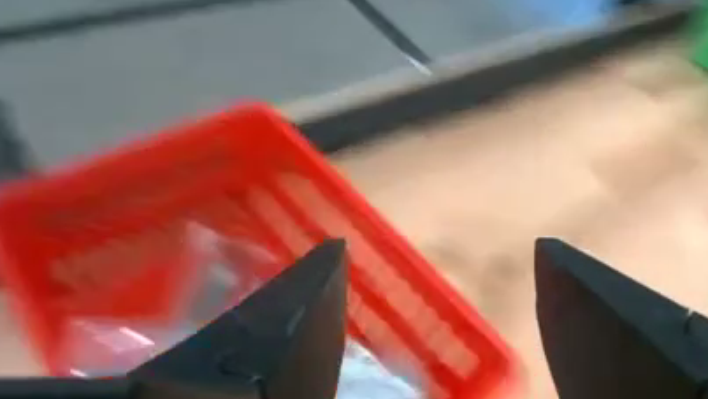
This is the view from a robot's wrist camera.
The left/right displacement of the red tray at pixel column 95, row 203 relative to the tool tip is 12.0 cm to the left.
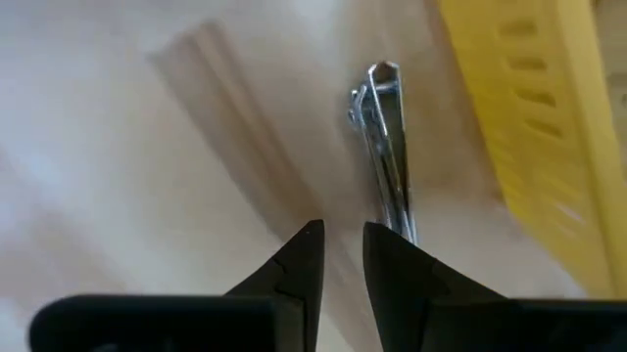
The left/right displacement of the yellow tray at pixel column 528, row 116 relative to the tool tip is 4.0 cm to the right.
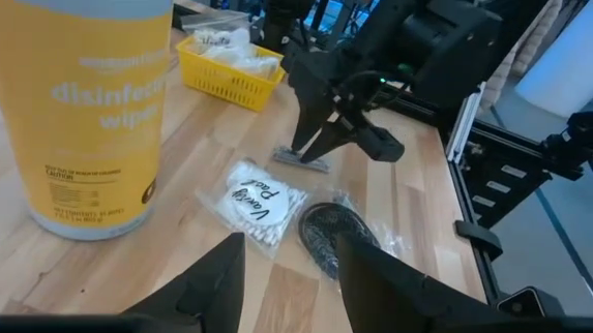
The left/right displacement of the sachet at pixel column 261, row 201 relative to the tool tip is 1.6 cm to the left.
